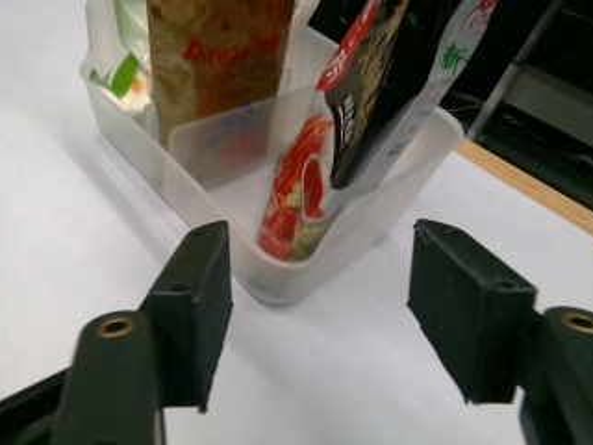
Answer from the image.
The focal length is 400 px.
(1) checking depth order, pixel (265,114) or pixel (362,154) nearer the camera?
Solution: pixel (362,154)
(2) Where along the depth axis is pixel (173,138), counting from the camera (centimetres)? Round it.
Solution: 23
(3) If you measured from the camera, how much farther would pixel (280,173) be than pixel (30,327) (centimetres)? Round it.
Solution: 5
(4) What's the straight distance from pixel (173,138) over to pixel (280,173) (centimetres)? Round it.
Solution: 7
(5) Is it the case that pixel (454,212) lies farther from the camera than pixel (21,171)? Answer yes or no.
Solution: yes
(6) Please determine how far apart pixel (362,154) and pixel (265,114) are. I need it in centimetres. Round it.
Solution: 14
